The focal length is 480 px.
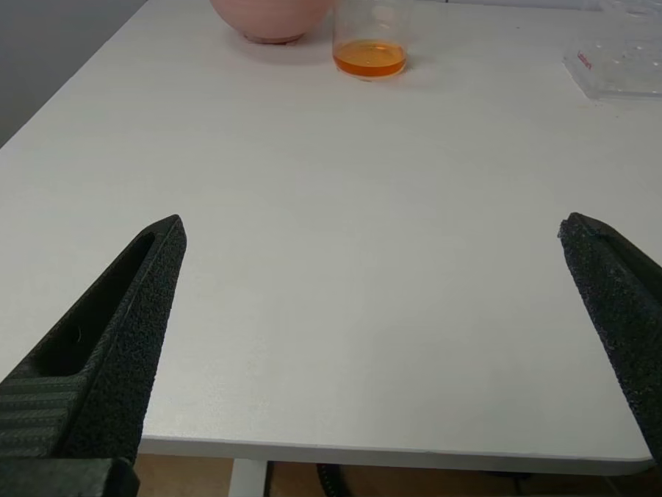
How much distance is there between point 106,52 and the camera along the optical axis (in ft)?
1.586

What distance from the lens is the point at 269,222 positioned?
1.019ft

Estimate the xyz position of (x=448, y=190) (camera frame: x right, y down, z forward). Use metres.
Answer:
(0.084, -0.042, 0.337)

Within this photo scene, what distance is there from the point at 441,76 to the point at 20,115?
714 millimetres

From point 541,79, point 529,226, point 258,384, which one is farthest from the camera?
point 541,79

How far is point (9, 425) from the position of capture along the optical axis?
0.067m

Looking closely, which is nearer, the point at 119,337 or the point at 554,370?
the point at 119,337

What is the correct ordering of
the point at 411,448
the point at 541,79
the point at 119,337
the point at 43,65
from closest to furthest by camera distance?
1. the point at 119,337
2. the point at 411,448
3. the point at 541,79
4. the point at 43,65

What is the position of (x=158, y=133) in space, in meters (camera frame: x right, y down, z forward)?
(-0.139, -0.093, 0.383)

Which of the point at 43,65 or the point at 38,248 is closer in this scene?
the point at 38,248

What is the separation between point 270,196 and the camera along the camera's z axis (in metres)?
0.329

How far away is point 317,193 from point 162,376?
0.159 meters

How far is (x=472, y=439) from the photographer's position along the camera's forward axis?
212mm

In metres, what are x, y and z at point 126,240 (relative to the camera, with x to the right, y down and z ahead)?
(-0.128, -0.005, 0.298)

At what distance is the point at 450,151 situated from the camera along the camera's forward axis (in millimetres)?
371

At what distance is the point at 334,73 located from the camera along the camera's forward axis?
0.461 m

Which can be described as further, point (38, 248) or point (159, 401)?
point (38, 248)

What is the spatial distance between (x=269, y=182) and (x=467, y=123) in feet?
0.591

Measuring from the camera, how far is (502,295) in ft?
0.890

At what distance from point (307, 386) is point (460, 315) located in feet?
0.306

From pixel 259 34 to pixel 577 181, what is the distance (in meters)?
0.341

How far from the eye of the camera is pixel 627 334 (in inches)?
3.68

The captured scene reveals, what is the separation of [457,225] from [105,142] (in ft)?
0.905
